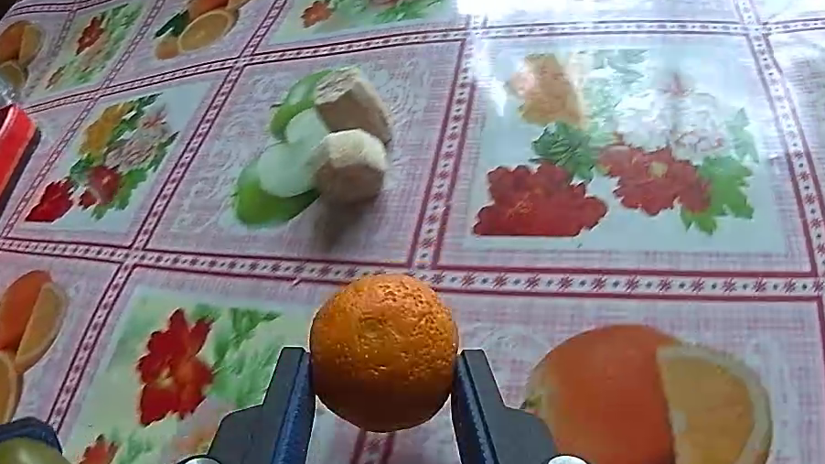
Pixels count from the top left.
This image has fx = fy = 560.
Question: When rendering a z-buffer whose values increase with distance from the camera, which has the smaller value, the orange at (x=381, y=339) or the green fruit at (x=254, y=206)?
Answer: The orange.

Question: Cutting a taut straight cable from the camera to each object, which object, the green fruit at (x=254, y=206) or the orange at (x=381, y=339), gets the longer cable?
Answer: The green fruit.

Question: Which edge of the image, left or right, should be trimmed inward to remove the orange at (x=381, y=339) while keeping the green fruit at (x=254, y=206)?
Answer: Right.

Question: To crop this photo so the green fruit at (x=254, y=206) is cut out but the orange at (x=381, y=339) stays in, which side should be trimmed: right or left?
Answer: Left.

